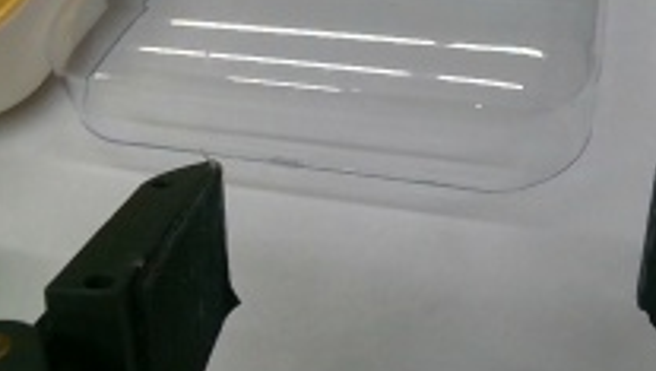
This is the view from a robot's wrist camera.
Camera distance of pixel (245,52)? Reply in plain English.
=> The range from the camera to pixel (245,52) is 0.19 m.
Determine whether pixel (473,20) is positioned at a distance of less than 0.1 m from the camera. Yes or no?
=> no
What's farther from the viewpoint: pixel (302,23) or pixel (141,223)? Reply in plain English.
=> As for pixel (302,23) and pixel (141,223), the farther away is pixel (302,23).
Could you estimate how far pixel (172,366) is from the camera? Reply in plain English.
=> Pixel (172,366) is at a depth of 0.08 m.
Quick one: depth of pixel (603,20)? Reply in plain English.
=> Pixel (603,20) sits 0.17 m from the camera.
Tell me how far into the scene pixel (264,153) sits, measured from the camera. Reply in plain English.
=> Pixel (264,153) appears at a camera distance of 0.16 m.
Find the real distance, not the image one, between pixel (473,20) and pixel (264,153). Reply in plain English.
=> From pixel (473,20) to pixel (264,153) it is 0.07 m.
